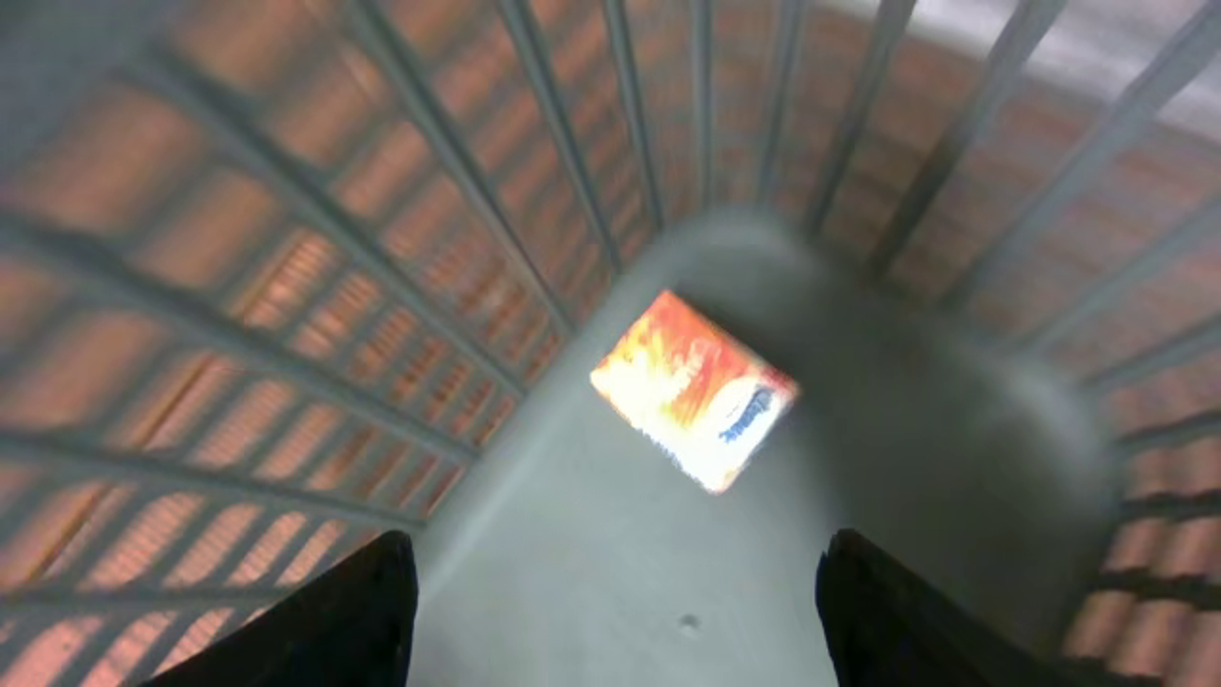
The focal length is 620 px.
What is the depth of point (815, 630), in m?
0.25
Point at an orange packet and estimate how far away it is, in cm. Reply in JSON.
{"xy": [697, 392], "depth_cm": 25.8}
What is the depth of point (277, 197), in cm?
13.2
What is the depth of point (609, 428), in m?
0.28
